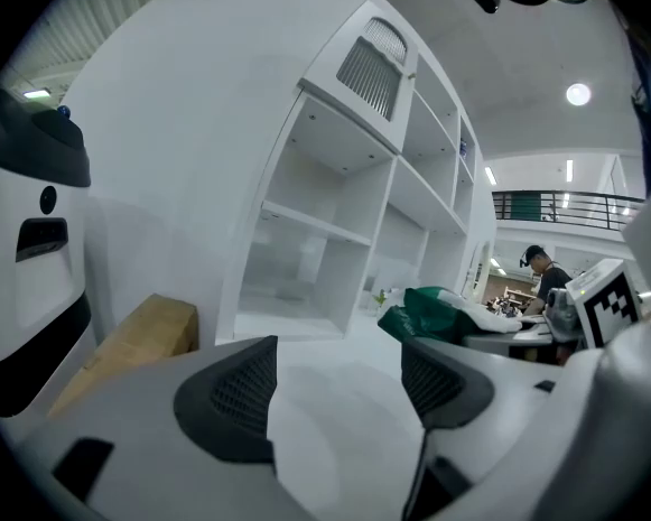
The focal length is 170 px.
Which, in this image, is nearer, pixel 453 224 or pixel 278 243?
pixel 278 243

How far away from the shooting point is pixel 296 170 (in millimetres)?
555

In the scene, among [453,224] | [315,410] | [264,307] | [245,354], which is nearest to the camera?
[245,354]

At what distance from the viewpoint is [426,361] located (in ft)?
0.19

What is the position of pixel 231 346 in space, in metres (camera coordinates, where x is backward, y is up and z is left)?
(-0.069, -0.040, 0.044)

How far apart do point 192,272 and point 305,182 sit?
1.621 feet

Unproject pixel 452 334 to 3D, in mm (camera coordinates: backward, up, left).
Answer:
(-156, -87, -144)

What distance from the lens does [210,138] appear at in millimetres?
429

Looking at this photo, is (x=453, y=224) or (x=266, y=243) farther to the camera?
(x=453, y=224)

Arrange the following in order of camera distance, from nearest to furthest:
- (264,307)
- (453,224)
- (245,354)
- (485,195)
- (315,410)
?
1. (245,354)
2. (315,410)
3. (264,307)
4. (453,224)
5. (485,195)

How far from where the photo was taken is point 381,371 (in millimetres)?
285

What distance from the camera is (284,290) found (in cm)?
55.5

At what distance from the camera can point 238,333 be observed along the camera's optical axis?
0.941 feet

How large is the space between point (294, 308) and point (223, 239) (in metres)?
0.32

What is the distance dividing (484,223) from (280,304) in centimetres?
229.1

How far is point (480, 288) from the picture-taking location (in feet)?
5.25

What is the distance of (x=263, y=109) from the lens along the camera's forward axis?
0.47 m

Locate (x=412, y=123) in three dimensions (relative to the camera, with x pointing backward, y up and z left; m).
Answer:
(-0.533, 0.573, -0.354)

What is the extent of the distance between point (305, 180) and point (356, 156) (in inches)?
8.64

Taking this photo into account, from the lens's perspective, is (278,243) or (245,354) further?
(278,243)

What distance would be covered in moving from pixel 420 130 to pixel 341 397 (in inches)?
36.05

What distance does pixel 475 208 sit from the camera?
128.9 cm

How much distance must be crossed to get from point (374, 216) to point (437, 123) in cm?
54.4
